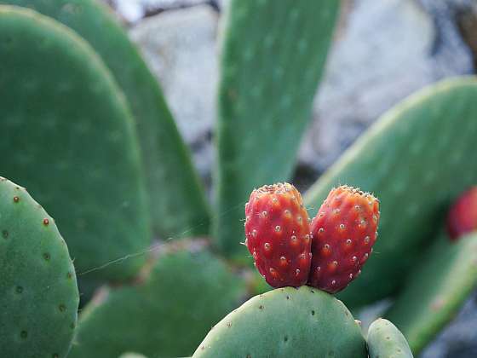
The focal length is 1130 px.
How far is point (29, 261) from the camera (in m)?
0.75
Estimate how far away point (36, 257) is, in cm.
75.0
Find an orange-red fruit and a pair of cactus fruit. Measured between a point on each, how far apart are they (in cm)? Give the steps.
Orange-red fruit: at (342, 238), depth: about 74.3 cm
Pair of cactus fruit: at (308, 238), depth: about 73.6 cm
Gap in the image plane: about 2.3 cm
Depth gap = 74.3 - 73.6 = 0.7 cm
Straight-line distance = sqrt(gap in the image plane^2 + depth gap^2) = sqrt(2.3^2 + 0.7^2) = 2.4 cm
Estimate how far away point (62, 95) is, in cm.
107.7
